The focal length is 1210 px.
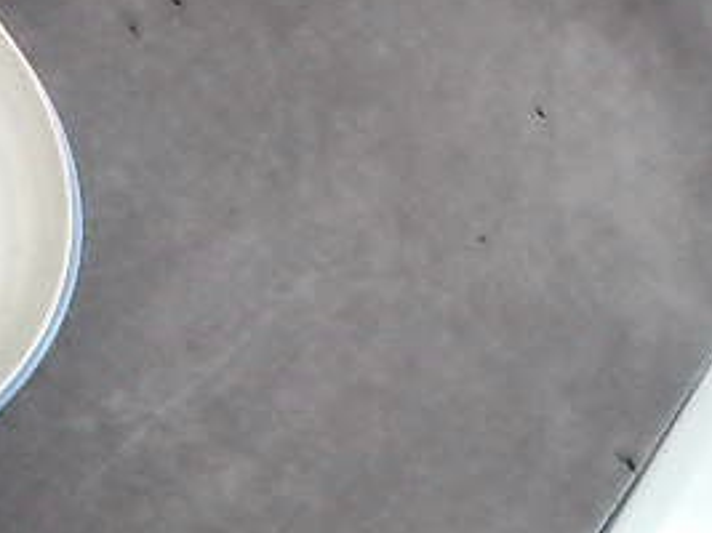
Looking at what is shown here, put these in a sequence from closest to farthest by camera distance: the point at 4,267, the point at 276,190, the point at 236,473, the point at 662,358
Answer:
the point at 4,267
the point at 236,473
the point at 276,190
the point at 662,358

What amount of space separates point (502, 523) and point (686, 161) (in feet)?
0.732

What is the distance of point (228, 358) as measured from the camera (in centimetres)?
41.0

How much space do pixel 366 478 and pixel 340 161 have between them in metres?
0.128

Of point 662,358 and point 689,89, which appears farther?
point 689,89

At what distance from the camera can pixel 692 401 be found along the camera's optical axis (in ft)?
1.639

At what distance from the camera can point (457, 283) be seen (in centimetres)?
47.1

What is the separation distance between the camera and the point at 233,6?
48.0cm

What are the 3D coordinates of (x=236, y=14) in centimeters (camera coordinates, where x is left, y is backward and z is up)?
(4.6, -47.9, 9.6)

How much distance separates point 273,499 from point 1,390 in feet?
0.410

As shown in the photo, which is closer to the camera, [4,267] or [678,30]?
[4,267]

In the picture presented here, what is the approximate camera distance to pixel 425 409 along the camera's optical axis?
43.8 centimetres

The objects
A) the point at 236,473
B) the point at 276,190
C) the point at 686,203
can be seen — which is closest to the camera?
the point at 236,473

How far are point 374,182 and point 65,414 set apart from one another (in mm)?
161

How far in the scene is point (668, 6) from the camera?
0.616 meters

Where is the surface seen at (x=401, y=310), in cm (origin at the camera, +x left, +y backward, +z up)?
(-1.7, -45.3, -1.6)

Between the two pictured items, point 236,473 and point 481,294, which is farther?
point 481,294

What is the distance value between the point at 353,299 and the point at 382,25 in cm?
13.2

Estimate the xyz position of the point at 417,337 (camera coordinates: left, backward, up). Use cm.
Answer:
(-2.3, -45.1, -2.6)

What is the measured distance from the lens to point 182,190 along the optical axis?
431 millimetres

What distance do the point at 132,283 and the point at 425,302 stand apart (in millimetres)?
115

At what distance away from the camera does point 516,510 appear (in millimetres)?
435

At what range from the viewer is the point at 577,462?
0.458 metres
